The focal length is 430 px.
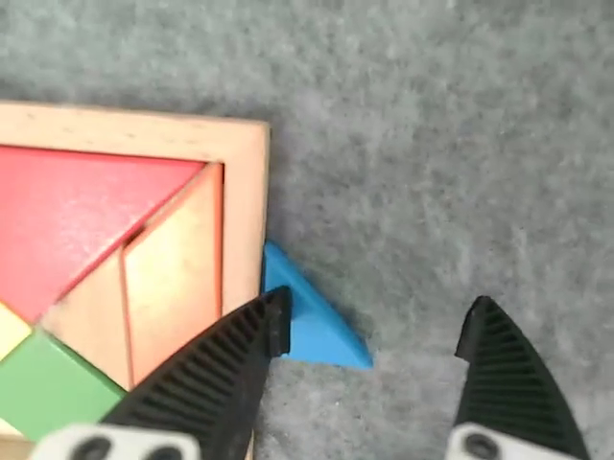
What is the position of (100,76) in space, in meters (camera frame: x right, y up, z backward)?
(-0.051, 0.037, -0.103)

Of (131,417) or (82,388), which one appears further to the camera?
(82,388)

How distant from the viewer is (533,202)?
111 mm

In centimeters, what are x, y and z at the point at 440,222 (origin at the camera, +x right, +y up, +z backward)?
(3.3, 0.2, -11.3)

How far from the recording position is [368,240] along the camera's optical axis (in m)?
0.115

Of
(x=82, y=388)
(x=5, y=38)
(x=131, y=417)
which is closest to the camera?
(x=131, y=417)

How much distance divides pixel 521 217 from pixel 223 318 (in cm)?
8.0

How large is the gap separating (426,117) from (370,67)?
18 mm

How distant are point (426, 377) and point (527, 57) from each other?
0.090m

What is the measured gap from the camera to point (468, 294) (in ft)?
0.394

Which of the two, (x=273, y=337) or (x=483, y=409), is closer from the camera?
(x=483, y=409)

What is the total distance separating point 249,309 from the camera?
107 mm

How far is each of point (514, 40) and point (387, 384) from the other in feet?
0.323

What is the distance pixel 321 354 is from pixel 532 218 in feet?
0.220

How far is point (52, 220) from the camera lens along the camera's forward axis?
0.361 ft

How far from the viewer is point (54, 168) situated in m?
0.105

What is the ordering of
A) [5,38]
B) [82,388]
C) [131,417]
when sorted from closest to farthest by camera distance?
[131,417], [5,38], [82,388]

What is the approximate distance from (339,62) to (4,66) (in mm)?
80

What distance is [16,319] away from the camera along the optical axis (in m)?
0.121

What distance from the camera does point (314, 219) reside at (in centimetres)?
11.4

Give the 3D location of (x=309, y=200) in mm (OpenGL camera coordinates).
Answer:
(-2, 8, -112)

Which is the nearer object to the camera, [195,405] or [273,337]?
[195,405]

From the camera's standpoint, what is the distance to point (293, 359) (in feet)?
0.423
